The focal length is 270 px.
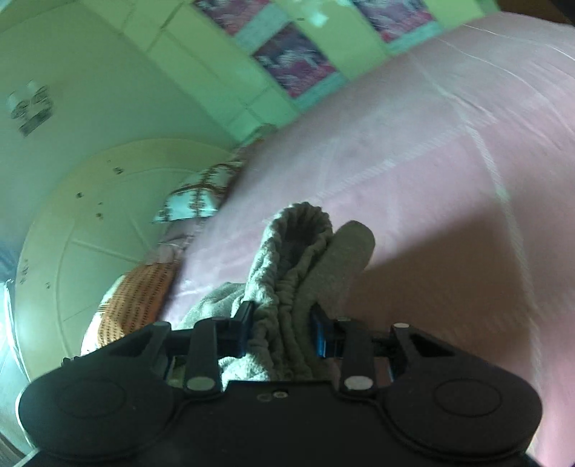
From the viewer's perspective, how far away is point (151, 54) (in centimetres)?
154.9

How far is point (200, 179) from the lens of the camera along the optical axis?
113.2 cm

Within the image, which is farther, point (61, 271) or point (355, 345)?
point (61, 271)

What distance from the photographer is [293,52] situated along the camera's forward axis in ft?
4.620

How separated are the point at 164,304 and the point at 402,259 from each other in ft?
2.530

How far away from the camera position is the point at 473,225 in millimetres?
225

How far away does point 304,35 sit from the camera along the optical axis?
4.263 feet

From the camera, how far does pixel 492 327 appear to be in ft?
0.508

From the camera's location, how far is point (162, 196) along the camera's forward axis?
4.657 feet

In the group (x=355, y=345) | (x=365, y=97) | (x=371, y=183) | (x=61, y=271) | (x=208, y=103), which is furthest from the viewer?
(x=208, y=103)

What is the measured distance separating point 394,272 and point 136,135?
169.6cm

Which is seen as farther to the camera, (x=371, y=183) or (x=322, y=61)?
(x=322, y=61)

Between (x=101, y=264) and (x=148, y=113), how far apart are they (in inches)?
42.22

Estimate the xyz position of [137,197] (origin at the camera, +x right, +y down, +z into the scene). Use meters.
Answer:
(-0.805, -0.264, 1.306)

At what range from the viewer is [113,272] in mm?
1126

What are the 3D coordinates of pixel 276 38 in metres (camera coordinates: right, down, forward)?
(-0.047, -1.334, 1.351)

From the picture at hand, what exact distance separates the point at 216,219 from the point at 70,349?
3.004ft

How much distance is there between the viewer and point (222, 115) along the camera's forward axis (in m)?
1.906

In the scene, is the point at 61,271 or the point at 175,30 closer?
the point at 61,271

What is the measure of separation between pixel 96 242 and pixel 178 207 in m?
0.482

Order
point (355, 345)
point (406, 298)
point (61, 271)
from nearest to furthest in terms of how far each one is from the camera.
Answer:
point (355, 345) → point (406, 298) → point (61, 271)

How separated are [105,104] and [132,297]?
4.514ft

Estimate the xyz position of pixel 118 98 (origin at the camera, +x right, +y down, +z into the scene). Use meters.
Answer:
(-1.111, -0.992, 1.354)
